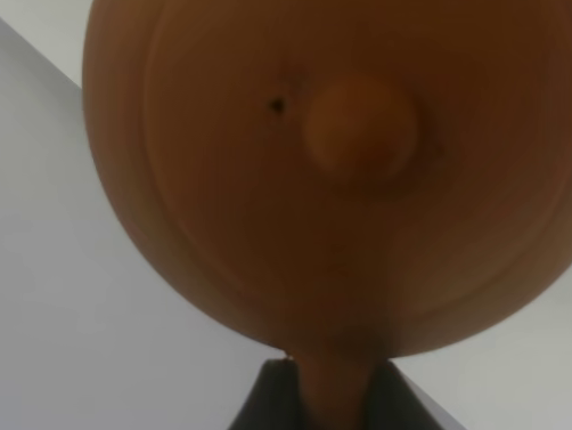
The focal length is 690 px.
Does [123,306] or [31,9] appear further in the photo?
[123,306]

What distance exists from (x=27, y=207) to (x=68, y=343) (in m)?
0.082

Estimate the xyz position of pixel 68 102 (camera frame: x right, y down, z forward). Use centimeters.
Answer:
(-10.5, -5.5, 34.0)

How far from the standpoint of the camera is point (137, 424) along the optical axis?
1.362 feet

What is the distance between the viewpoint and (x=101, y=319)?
386 millimetres

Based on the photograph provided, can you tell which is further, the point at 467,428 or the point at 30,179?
the point at 467,428

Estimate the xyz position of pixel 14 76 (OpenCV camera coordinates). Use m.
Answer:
(-0.127, -0.065, 0.331)

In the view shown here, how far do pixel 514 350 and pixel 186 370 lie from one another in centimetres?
18.8

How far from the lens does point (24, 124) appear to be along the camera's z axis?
13.28 inches

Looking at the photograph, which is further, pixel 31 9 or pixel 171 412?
pixel 171 412

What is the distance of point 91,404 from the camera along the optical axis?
0.401 m

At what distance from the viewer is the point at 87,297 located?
37.9cm

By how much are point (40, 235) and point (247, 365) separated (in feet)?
0.495

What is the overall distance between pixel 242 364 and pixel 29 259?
144 mm

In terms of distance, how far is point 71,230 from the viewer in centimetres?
36.3

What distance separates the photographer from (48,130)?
0.342 meters

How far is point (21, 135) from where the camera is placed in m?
0.338

